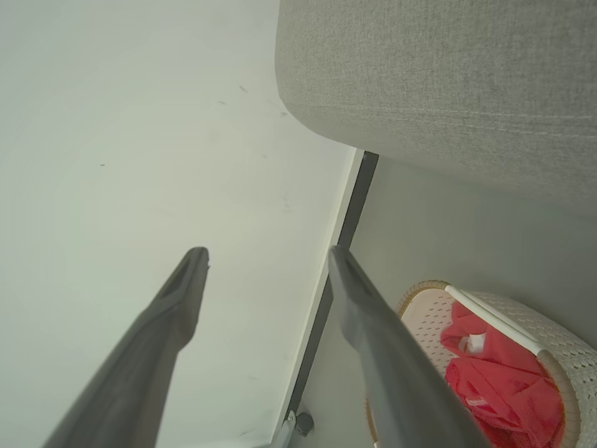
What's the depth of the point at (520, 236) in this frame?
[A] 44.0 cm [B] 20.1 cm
A
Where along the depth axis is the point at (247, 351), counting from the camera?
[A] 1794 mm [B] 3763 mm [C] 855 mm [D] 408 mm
C
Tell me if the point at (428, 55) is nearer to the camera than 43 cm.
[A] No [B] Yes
B
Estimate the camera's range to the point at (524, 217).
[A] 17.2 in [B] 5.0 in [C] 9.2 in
A
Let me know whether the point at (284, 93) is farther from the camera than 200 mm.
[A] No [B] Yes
B
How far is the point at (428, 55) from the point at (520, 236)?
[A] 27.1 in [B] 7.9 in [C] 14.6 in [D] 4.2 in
C
